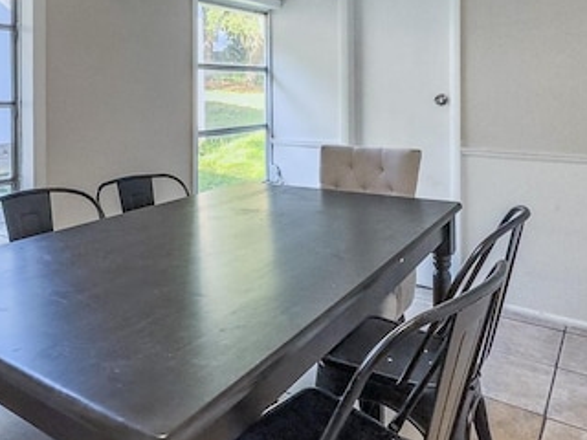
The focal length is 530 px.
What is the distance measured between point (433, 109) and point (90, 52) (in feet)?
7.02

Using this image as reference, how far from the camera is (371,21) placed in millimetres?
3575

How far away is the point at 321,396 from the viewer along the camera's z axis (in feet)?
4.37

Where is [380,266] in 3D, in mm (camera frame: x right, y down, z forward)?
(201, 104, 1351)

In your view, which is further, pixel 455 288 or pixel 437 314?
pixel 455 288

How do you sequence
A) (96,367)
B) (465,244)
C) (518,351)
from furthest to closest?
(465,244), (518,351), (96,367)

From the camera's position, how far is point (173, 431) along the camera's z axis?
0.70 m

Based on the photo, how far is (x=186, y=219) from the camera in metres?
1.83

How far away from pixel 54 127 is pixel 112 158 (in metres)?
0.38

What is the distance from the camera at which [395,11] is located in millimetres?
3477

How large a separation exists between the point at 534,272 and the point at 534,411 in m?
1.10

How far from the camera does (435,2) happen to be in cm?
332

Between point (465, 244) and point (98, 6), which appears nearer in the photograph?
point (98, 6)

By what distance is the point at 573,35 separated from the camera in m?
2.94

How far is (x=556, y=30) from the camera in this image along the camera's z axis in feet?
9.75

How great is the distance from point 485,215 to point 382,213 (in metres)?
1.67

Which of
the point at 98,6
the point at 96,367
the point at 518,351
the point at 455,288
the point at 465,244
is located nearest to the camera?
the point at 96,367

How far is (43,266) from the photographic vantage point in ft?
4.18

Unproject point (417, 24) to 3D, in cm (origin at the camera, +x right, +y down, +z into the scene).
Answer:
(78, -127, 341)

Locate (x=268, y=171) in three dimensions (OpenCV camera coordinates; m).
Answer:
(-0.21, -0.39, 4.10)

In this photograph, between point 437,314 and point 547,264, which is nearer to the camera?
point 437,314

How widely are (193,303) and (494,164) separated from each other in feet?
8.64

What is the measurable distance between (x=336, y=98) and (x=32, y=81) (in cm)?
211
